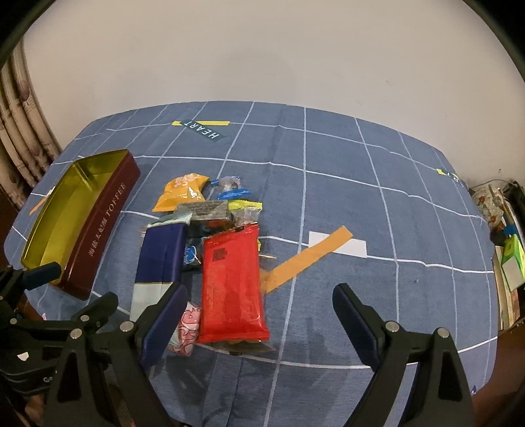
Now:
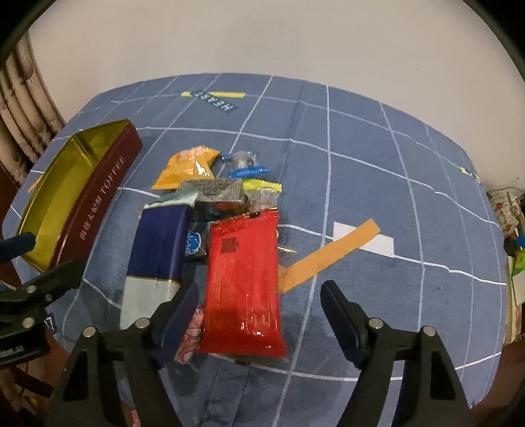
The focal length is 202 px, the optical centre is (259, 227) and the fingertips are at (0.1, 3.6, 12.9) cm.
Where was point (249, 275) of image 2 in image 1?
[236, 279]
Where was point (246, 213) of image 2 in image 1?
[233, 228]
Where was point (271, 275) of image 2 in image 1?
[254, 278]
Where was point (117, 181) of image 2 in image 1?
[119, 205]
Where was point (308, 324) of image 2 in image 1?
[291, 318]
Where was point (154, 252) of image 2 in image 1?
[157, 264]
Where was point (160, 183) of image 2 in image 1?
[159, 207]
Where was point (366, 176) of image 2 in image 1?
[339, 189]
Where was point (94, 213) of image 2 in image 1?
[101, 233]
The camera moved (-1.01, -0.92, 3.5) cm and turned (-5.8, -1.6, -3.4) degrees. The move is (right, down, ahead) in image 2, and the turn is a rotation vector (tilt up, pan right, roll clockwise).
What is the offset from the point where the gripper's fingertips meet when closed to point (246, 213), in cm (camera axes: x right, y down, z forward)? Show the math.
Same point in image 1: (233, 228)
Lens distortion: small
Corrected for the turn = (233, 228) rotated by (5.8, 1.6, 3.4) degrees = (239, 206)
Disparity in x = 239 − 246 = -7 px, too small to triangulate
Depth ≈ 17.5 cm
Right of the camera = (x − centre x) × depth / focal length = (246 − 259) × 17.5 / 202 = -1.1 cm
Down from the camera = (y − centre y) × depth / focal length = (213 − 227) × 17.5 / 202 = -1.2 cm
From the fingertips = (right, down, depth) − fingertips = (-1.1, -1.2, 17.5) − (0.1, 3.6, 12.9) = (-1.2, -4.8, 4.6) cm
Between the fingers? no
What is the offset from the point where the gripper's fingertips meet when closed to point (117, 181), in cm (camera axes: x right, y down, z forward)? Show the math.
Same point in image 1: (119, 205)
Lens distortion: too large to triangulate
Depth ≈ 21.4 cm
Right of the camera ≈ -18.8 cm
Down from the camera ≈ -6.1 cm
From the fingertips = (right, down, depth) − fingertips = (-18.8, -6.1, 21.4) − (0.1, 3.6, 12.9) = (-18.9, -9.7, 8.5) cm
Between the fingers? no
